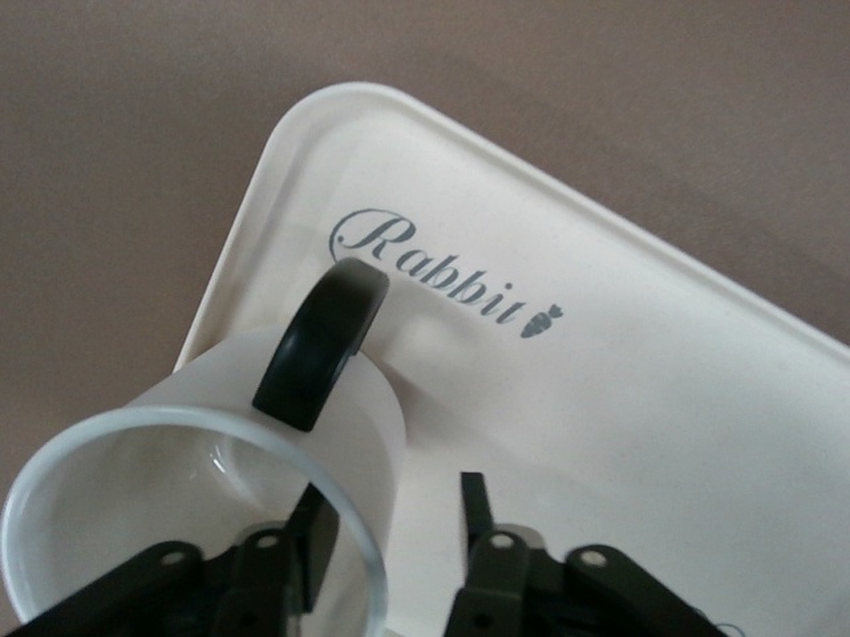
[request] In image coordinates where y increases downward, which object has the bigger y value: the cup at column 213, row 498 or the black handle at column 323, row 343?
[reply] the cup
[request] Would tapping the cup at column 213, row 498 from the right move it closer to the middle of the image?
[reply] no
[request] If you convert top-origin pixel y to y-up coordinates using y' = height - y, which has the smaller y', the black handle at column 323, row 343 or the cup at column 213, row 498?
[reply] the cup
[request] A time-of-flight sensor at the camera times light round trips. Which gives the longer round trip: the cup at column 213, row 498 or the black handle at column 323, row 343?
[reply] the cup
